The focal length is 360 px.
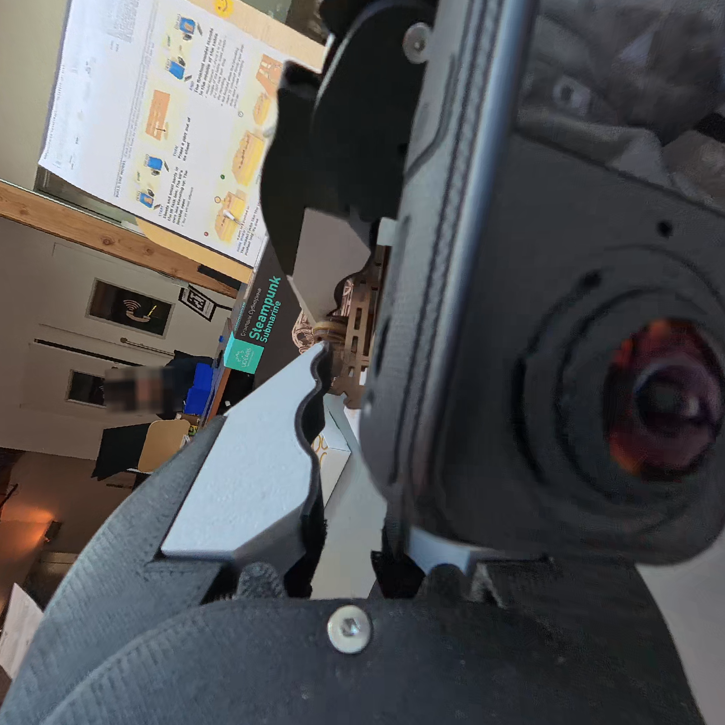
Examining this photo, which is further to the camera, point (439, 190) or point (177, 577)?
point (177, 577)

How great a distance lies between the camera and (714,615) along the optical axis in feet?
0.509

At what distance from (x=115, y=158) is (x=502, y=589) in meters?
0.702

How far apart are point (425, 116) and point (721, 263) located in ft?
0.121

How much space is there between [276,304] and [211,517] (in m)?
0.415

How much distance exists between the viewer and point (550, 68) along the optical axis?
8.0 cm

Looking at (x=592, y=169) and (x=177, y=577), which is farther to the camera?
(x=177, y=577)

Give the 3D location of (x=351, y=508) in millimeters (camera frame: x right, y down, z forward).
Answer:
(-14, 176, 430)

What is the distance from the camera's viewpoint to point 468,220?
3.4cm

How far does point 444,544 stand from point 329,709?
3.1 cm

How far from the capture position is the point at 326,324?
0.164m

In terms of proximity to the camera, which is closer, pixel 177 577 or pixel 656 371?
pixel 656 371

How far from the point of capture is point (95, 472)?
5.996 ft

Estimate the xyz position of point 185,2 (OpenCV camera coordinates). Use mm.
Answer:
(-231, -466, 490)

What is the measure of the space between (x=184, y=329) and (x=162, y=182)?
4.532m

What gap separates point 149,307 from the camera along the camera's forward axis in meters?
4.387

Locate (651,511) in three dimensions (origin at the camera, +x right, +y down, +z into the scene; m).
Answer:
(0.031, 0.016, 0.039)

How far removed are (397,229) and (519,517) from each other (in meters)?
0.037

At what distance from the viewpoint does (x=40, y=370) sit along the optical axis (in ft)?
13.736

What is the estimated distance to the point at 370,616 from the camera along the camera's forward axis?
50 millimetres

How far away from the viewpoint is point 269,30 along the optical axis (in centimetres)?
50.3
